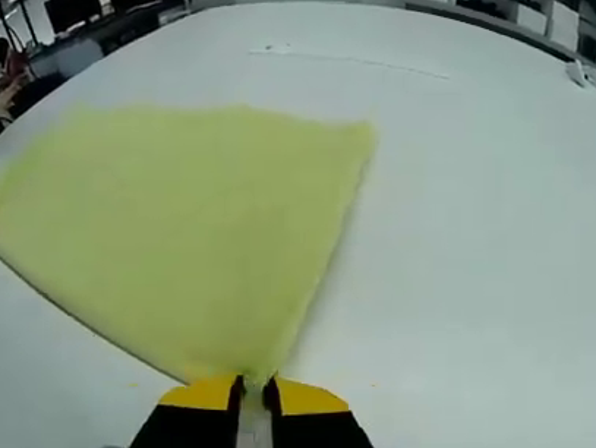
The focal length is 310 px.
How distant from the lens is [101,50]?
1511 millimetres

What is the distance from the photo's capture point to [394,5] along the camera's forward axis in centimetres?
185.9

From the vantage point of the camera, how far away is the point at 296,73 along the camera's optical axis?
335mm

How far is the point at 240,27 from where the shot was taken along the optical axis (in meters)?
0.57

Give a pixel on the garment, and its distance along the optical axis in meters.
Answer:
[182,215], 0.179 meters

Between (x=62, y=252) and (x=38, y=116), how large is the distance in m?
0.42

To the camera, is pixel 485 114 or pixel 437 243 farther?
pixel 485 114

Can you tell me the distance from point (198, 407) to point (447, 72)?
1.461ft

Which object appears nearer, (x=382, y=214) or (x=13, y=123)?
(x=382, y=214)

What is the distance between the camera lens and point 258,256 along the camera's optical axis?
0.514ft

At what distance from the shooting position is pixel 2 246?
0.17 meters

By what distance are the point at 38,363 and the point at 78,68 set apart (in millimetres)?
2370

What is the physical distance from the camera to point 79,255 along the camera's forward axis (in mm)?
161

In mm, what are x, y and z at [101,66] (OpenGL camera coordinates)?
(-414, 359, -516)

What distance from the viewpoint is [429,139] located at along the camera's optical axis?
0.23 meters

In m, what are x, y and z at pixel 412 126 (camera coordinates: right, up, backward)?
(0.101, 0.084, -0.248)

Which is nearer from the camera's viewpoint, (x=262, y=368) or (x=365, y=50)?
(x=262, y=368)

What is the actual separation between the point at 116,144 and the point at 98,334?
0.19 metres
